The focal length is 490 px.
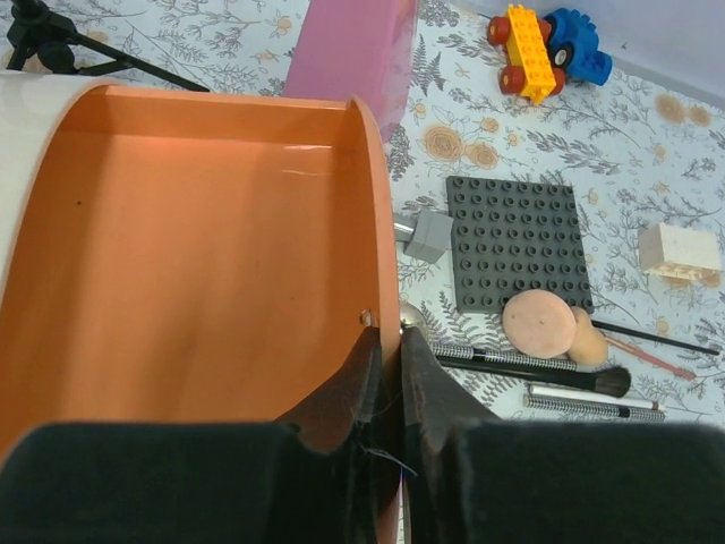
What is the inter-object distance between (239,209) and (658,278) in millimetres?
427

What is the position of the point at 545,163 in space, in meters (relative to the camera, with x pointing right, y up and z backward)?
(0.184, 0.109, -0.482)

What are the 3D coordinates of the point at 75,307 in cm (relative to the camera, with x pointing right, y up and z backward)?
(-10.3, -1.3, -18.1)

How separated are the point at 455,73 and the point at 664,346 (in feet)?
1.105

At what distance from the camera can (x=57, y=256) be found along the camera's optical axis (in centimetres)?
18.2

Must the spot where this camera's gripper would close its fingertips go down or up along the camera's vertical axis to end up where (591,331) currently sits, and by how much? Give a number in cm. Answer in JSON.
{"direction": "down", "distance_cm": 2.9}

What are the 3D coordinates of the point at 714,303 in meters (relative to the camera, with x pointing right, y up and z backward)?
(0.350, -0.031, -0.462)

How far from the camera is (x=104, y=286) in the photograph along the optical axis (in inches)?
7.39

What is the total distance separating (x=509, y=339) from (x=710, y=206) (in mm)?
296

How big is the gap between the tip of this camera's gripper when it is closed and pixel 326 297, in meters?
0.050

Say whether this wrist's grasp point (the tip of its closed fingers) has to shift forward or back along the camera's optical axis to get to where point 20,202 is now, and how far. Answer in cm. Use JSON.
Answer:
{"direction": "back", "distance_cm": 1.9}

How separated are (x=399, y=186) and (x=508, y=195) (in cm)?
10.3

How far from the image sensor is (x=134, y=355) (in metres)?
0.180

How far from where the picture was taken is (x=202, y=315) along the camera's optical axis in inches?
7.40

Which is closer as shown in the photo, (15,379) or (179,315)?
(15,379)

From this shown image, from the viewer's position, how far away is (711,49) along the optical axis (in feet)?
1.711

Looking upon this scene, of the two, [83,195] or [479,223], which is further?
[479,223]

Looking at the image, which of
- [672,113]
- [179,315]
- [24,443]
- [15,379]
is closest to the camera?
[24,443]

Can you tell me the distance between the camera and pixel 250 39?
469 mm

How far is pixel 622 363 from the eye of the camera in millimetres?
423

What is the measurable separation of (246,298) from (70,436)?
159 millimetres

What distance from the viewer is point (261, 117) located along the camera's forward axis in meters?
0.203

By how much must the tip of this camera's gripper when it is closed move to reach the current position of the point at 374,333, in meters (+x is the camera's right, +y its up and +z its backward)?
(-0.006, 0.003, 0.017)

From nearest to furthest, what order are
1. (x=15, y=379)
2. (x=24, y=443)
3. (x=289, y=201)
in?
(x=24, y=443) → (x=15, y=379) → (x=289, y=201)

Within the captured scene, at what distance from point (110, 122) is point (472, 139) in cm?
35.3

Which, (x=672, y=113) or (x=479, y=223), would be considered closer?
(x=479, y=223)

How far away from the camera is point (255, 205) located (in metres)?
0.205
